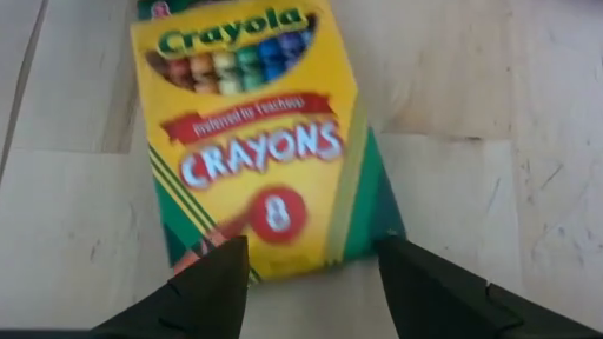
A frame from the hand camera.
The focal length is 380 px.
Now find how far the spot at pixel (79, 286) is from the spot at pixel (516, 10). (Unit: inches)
Roughly 7.2 inches.
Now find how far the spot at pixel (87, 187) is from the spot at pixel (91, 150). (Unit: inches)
Roughly 0.5 inches.
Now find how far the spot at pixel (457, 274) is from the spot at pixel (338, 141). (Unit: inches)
Roughly 2.0 inches.
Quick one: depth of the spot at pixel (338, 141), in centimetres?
I'd say 11.6 centimetres.
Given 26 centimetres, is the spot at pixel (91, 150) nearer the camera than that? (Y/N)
Y.
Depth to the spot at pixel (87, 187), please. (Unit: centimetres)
12.5 centimetres.
